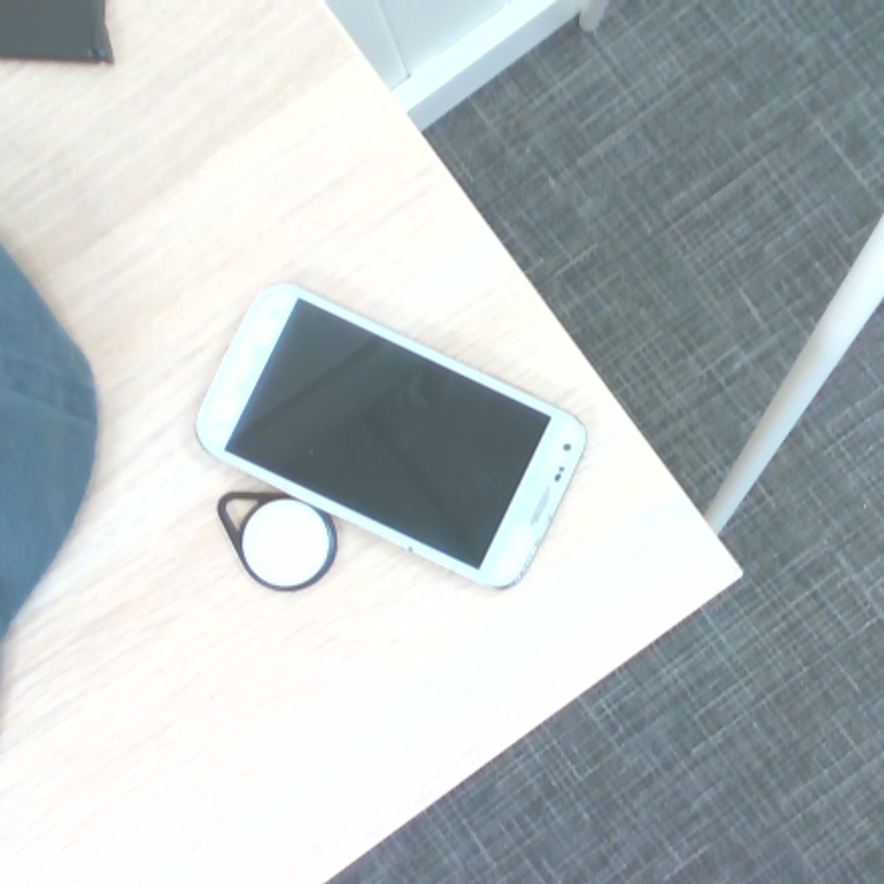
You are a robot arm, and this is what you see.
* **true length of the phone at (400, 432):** 130 millimetres
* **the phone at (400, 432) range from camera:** 431 millimetres
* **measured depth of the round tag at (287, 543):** 435 millimetres
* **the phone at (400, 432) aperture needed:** 66 millimetres
